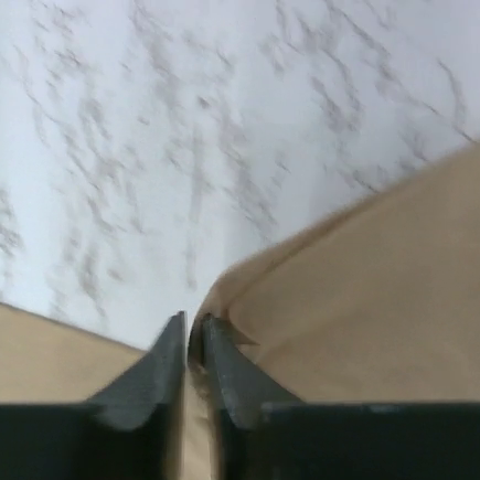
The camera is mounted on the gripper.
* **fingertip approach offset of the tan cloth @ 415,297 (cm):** 2.4
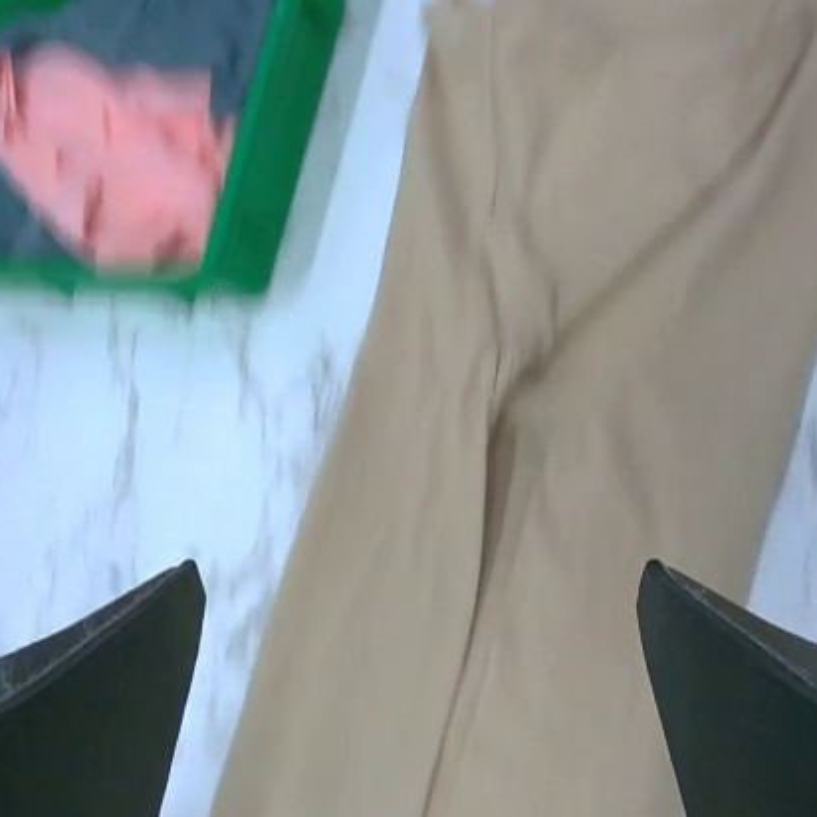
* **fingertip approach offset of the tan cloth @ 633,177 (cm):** 27.6
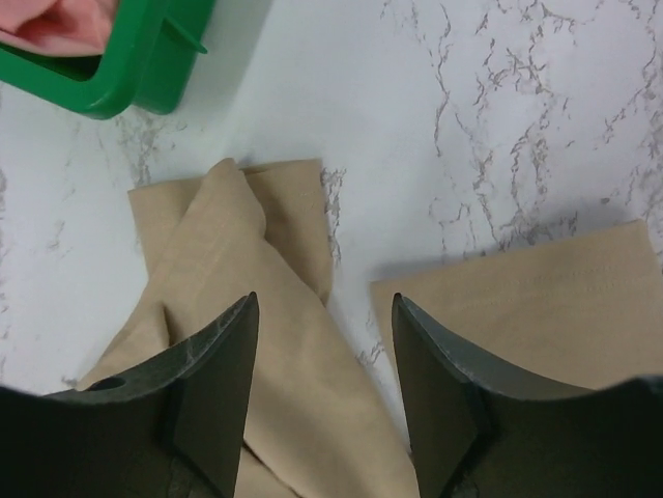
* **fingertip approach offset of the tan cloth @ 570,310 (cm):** 1.6
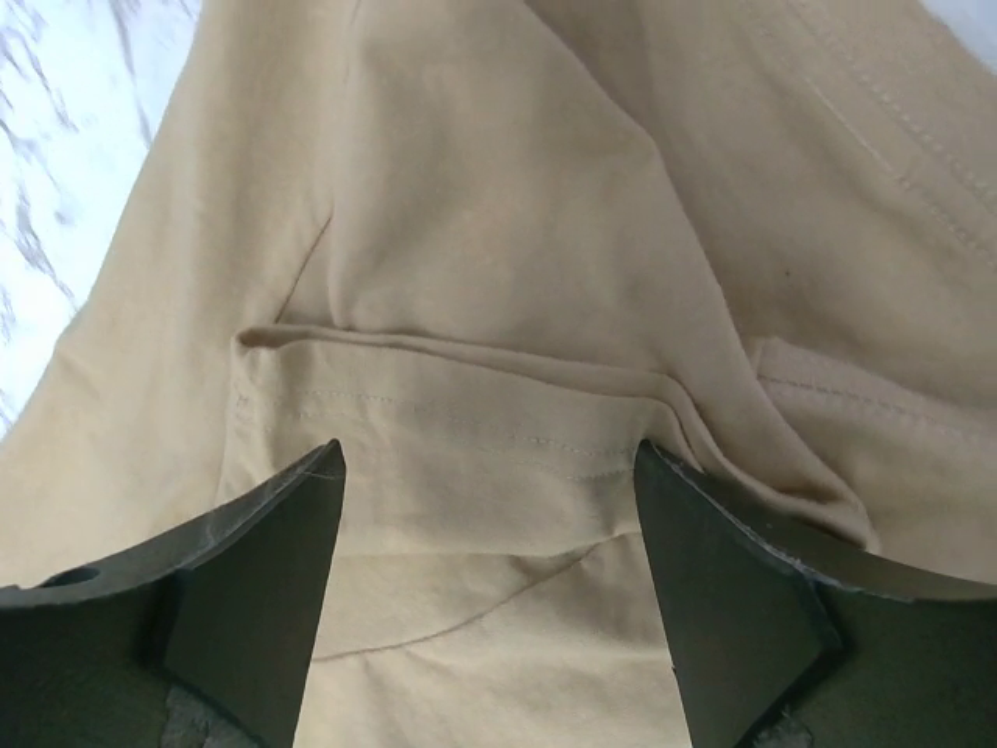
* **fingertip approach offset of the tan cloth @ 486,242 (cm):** 4.0
